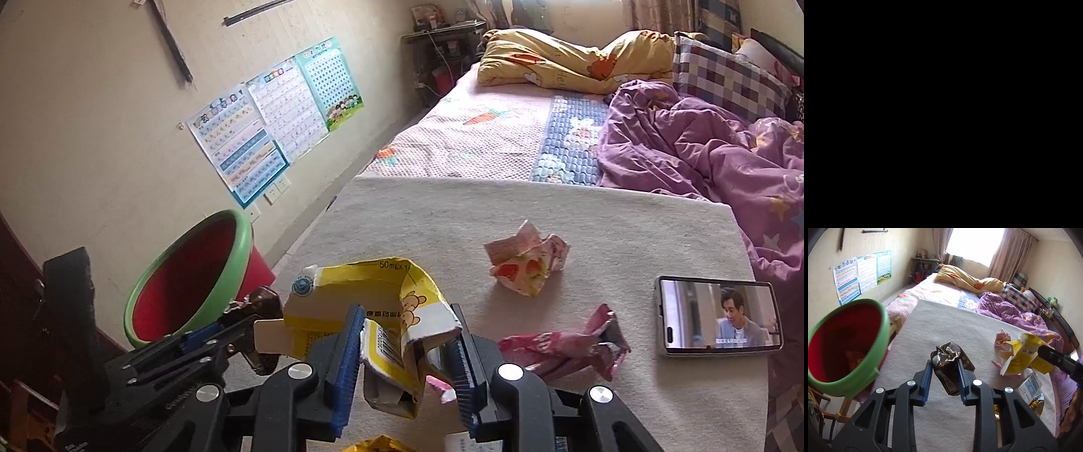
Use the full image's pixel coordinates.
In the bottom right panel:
the beige-covered worktop @ (945, 321) or the crumpled brown snack wrapper @ (950, 360) farther away = The beige-covered worktop.
the surface at (938, 249) or the surface at (1032, 344) farther away = The surface at (938, 249).
the surface at (907, 309) or the surface at (1032, 343) farther away = The surface at (907, 309).
the surface at (990, 318) or the surface at (1011, 285) farther away = The surface at (1011, 285).
the surface at (995, 277) depth estimate = 2.17 meters.
